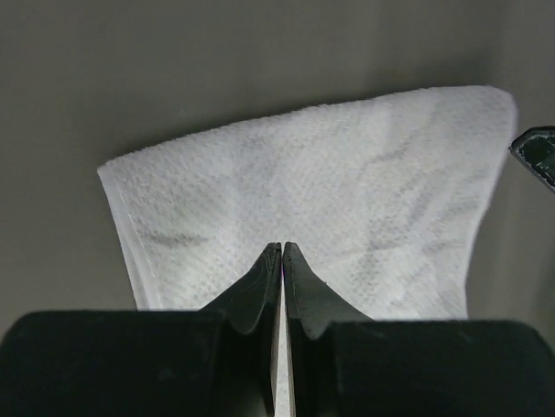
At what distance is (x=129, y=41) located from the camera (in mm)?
160

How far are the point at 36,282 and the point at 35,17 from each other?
0.120m

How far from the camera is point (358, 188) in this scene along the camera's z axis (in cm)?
22.3

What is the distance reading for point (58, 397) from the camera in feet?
0.098

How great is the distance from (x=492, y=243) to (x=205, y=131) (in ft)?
0.827

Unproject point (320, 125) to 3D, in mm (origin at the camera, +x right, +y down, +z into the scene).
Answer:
(24, -46, 199)

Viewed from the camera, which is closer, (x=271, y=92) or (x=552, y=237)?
(x=271, y=92)

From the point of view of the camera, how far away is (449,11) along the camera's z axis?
213 millimetres

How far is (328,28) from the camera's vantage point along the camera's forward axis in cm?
19.0

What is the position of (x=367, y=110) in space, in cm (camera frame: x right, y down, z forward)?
(5.3, -5.7, 20.9)

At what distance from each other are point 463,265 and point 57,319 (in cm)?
30.3

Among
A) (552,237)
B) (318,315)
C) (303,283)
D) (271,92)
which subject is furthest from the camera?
(552,237)

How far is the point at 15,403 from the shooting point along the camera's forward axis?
30 mm

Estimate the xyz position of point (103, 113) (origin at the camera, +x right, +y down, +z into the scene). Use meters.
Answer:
(-0.080, -0.044, 0.165)

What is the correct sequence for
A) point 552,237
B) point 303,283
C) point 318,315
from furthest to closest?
point 552,237 → point 303,283 → point 318,315

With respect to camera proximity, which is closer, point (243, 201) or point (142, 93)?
point (142, 93)

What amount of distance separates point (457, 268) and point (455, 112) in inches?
4.89

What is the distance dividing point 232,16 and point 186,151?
2.73 inches

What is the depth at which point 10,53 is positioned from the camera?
0.479 ft

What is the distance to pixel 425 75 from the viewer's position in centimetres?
22.1

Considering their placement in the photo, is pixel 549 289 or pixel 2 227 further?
pixel 549 289

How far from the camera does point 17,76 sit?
0.489 feet

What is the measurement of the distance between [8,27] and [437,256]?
0.281m
